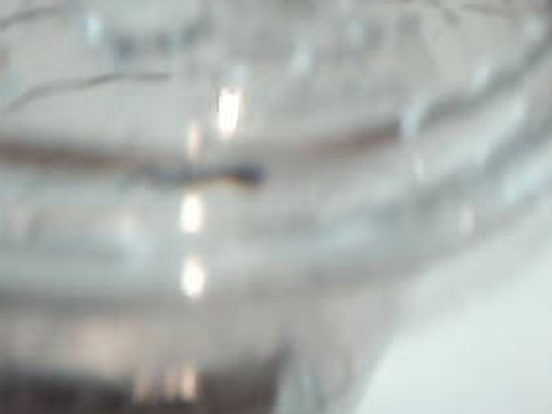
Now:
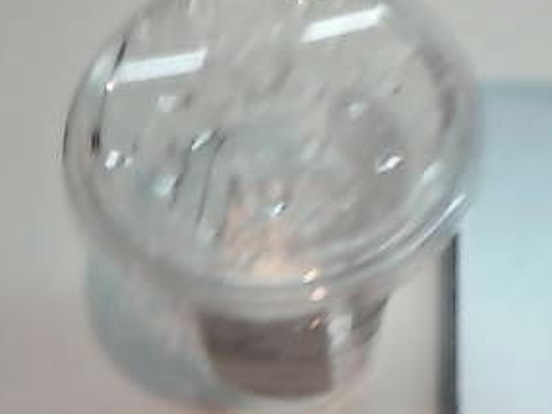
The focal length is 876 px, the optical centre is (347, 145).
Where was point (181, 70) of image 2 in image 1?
out of view
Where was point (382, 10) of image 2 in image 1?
out of view
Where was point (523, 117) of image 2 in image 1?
out of view
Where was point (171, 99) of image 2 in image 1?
out of view
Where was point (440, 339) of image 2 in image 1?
out of view
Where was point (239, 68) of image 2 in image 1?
out of view
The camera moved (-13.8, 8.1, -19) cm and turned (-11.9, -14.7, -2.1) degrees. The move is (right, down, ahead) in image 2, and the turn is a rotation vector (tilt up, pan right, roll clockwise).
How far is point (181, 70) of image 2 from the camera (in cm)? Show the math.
In image 1: out of view, so can't triangulate
Estimated depth ~ 19.1 cm
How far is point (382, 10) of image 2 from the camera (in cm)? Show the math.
In image 1: out of view, so can't triangulate
Estimated depth ~ 20.1 cm
